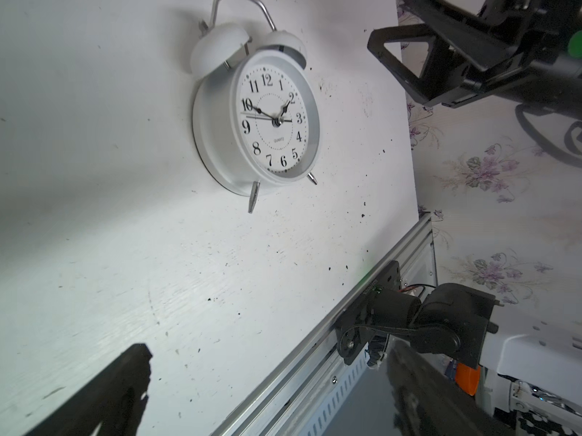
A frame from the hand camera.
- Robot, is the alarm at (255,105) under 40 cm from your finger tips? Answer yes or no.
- yes
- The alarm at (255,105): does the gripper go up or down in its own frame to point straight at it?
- up
